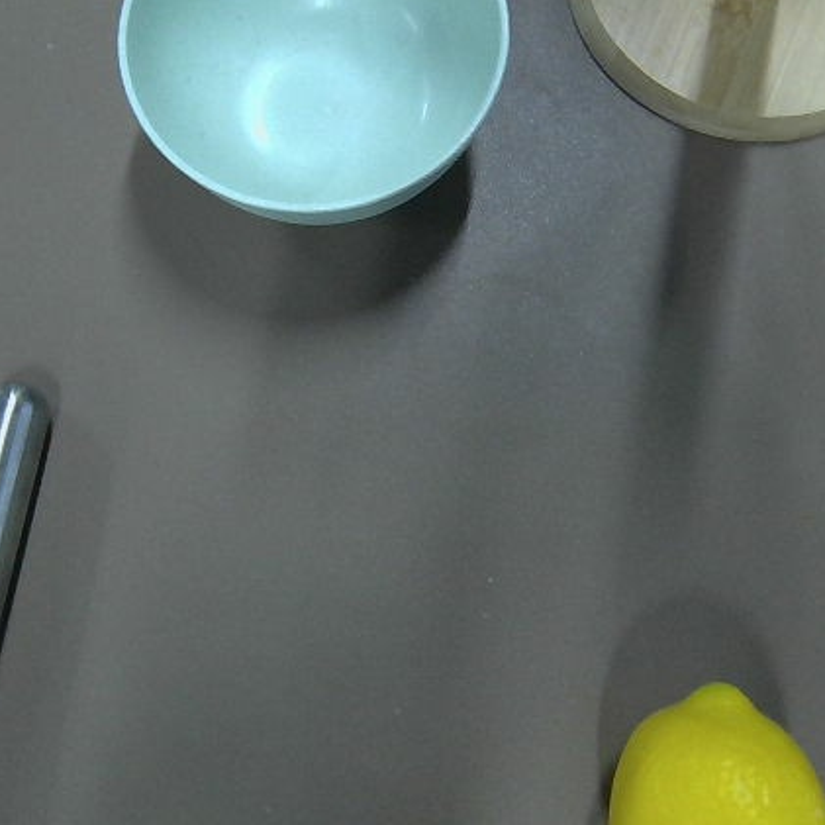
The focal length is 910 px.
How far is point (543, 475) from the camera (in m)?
0.330
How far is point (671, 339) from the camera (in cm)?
34.2
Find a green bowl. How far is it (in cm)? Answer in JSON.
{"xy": [312, 49], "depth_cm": 36.6}
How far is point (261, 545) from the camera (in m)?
0.326
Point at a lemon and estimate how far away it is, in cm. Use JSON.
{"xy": [722, 769], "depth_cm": 25.5}
